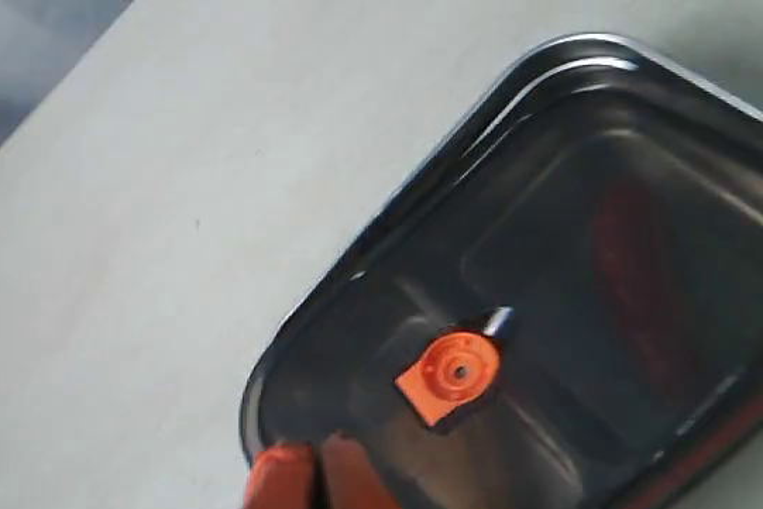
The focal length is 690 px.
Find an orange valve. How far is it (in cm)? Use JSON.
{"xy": [457, 367], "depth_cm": 24.4}
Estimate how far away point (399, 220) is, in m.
0.313
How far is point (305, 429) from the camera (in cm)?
30.0
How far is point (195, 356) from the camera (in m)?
0.436
